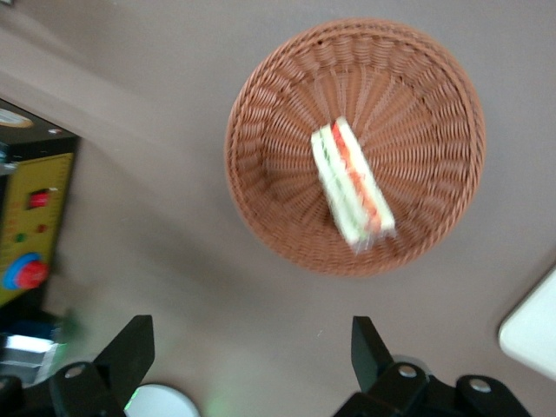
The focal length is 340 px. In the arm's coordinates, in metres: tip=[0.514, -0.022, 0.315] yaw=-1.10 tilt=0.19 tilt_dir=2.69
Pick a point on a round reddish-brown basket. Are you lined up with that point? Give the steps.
Round reddish-brown basket: pixel (261, 114)
Where the gripper would land: (303, 190)
Offset right in the image ≈ -0.053 m
Offset up in the image ≈ 0.097 m
Image right, in the arm's axes = (cos(yaw), sin(yaw)) = (cos(-1.10), sin(-1.10)) = (0.454, -0.891)
Image up, in the arm's axes = (-sin(yaw), cos(yaw)) = (0.891, 0.454)
Move = offset right × image right + offset up × image up = -0.053 × (0.454, -0.891) + 0.097 × (0.891, 0.454) = (0.062, 0.091) m
Target = tip + move = (0.514, -0.022) + (0.062, 0.091) = (0.576, 0.069) m
Distance to move = √(0.062² + 0.091²) = 0.110 m
Lined up (within 0.02 m)? 0.110 ≥ 0.02, so no
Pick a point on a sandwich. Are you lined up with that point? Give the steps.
Sandwich: pixel (352, 195)
Where the gripper would land: (303, 190)
Offset right in the image ≈ 0.057 m
Offset up in the image ≈ 0.013 m
Image right, in the arm's axes = (cos(yaw), sin(yaw)) = (cos(-1.10), sin(-1.10)) = (0.454, -0.891)
Image up, in the arm's axes = (-sin(yaw), cos(yaw)) = (0.891, 0.454)
Move = offset right × image right + offset up × image up = 0.057 × (0.454, -0.891) + 0.013 × (0.891, 0.454) = (0.037, -0.045) m
Target = tip + move = (0.514, -0.022) + (0.037, -0.045) = (0.551, -0.067) m
Distance to move = √(0.037² + (-0.045)²) = 0.058 m
Lined up (within 0.02 m)? 0.058 ≥ 0.02, so no
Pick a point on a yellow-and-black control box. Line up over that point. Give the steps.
Yellow-and-black control box: pixel (30, 218)
Where the gripper would land: (303, 190)
Offset right in the image ≈ -0.361 m
Offset up in the image ≈ -0.033 m
Image right, in the arm's axes = (cos(yaw), sin(yaw)) = (cos(-1.10), sin(-1.10)) = (0.454, -0.891)
Image up, in the arm's axes = (-sin(yaw), cos(yaw)) = (0.891, 0.454)
Move = offset right × image right + offset up × image up = -0.361 × (0.454, -0.891) + (-0.033) × (0.891, 0.454) = (-0.193, 0.307) m
Target = tip + move = (0.514, -0.022) + (-0.193, 0.307) = (0.321, 0.285) m
Distance to move = √((-0.193)² + 0.307²) = 0.363 m
Lined up to begin with (within 0.02 m)? 0.363 ≥ 0.02, so no
